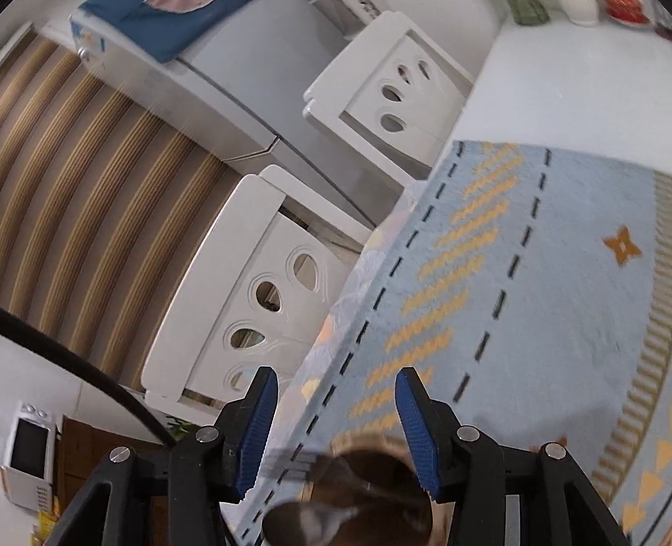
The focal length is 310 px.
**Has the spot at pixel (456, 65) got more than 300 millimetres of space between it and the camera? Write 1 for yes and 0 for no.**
1

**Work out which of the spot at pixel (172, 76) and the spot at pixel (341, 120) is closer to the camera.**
The spot at pixel (341, 120)

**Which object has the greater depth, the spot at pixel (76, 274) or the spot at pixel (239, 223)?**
The spot at pixel (76, 274)

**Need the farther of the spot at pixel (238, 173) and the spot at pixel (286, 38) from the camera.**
The spot at pixel (238, 173)

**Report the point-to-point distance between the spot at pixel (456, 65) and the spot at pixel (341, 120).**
Roughly 346 millimetres

